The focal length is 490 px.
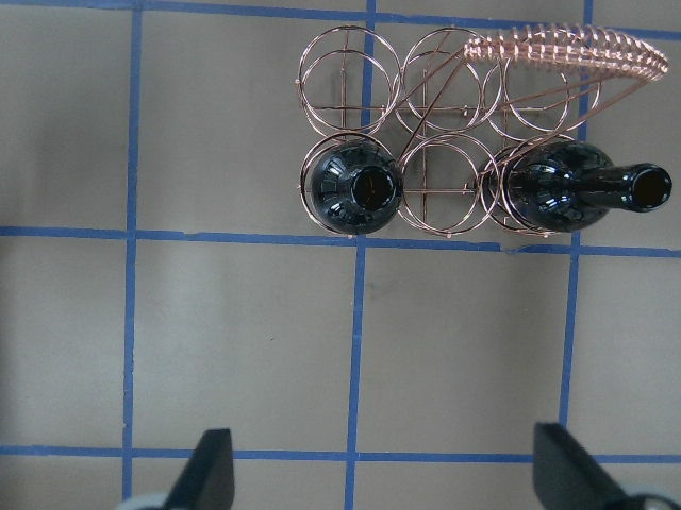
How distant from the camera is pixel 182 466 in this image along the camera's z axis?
54.0 cm

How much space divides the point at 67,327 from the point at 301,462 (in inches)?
11.52

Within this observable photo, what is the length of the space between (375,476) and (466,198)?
326 mm

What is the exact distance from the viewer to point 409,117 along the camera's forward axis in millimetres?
528

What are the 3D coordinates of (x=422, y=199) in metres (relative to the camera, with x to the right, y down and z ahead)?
(0.082, -0.057, 0.533)

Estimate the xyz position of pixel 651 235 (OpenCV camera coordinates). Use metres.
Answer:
(0.341, -0.019, 0.548)

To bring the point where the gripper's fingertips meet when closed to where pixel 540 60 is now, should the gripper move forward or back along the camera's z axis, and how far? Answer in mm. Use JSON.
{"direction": "forward", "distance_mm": 51}

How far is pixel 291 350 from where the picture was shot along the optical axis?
0.537 meters

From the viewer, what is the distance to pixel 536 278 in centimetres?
54.5

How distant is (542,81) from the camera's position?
20.97 inches

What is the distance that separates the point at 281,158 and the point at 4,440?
42.8 centimetres

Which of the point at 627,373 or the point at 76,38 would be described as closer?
the point at 76,38

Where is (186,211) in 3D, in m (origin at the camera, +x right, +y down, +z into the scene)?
(-0.170, -0.042, 0.522)

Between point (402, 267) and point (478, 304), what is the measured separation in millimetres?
94

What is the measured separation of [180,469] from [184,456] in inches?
0.60

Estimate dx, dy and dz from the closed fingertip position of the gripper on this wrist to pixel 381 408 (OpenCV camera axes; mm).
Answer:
(28, 114, 386)

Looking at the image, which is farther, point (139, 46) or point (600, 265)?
point (600, 265)

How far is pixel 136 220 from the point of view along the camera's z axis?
52.0 cm

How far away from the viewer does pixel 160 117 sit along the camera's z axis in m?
0.514

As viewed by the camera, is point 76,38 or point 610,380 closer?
point 76,38

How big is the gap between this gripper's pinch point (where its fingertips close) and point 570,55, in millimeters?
172

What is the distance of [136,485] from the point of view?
0.538 metres

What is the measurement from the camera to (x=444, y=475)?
21.82 inches

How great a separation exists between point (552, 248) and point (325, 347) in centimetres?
27.4

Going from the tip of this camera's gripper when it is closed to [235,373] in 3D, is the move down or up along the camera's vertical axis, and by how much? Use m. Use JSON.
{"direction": "down", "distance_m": 0.073}
